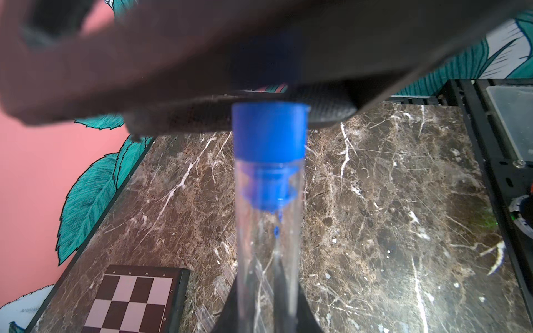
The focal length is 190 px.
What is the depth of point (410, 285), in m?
0.266
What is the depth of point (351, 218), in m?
0.326
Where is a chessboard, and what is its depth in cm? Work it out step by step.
Pixel: (137, 304)
Edge pixels: (94, 298), (184, 302)
Size in the image = √((184 - 94)² + (302 - 298)²) = 90 px
Physical size ≈ 14.7 cm
Depth = focal length × physical size / size in the image = 190 × 14.7 / 90 = 31.0 cm
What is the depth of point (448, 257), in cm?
27.5
